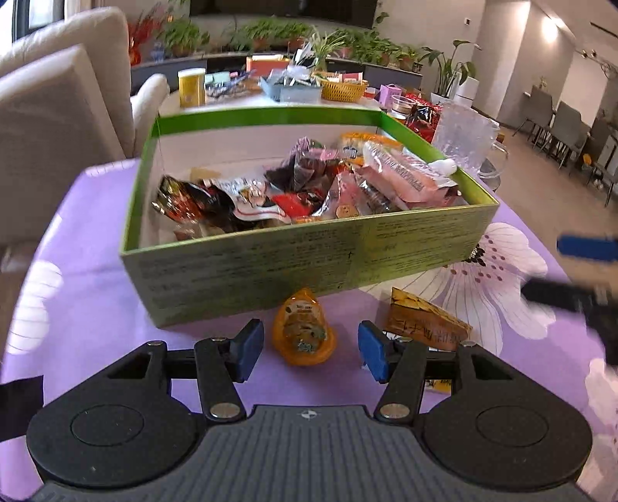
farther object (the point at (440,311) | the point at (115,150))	the point at (115,150)
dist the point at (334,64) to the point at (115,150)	2188 mm
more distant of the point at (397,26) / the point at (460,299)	the point at (397,26)
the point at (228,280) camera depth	157 mm
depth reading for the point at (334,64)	2016 mm
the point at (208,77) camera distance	828 mm
